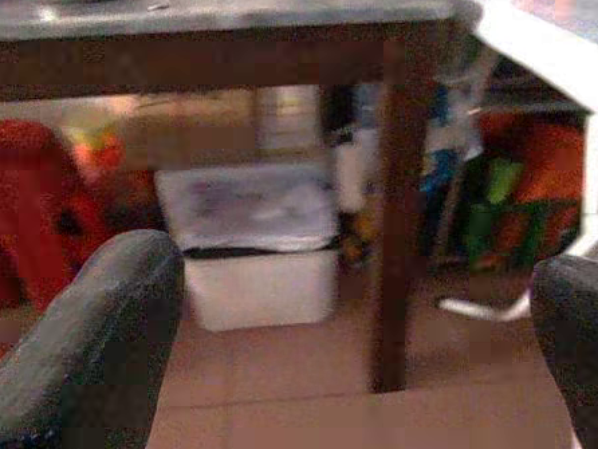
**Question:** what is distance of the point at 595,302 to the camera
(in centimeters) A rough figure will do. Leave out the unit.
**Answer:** 8

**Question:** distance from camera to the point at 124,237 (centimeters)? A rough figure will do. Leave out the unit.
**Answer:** 10

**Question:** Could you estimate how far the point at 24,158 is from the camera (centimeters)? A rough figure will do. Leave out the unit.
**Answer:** 93

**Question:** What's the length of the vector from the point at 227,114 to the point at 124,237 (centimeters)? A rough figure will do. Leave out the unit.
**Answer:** 113

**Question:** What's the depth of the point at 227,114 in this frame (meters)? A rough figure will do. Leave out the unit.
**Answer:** 1.19

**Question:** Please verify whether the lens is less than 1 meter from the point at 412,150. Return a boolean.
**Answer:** true

